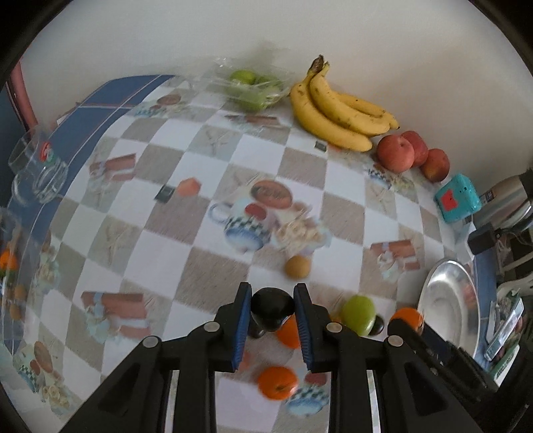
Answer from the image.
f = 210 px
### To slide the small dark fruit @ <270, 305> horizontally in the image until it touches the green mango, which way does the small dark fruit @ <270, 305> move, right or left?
Right.

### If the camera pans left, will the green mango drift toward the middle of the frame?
No.

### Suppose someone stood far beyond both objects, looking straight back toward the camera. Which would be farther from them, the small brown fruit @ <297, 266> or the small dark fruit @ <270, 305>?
The small dark fruit.

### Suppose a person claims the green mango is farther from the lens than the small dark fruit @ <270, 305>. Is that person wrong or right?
Right.

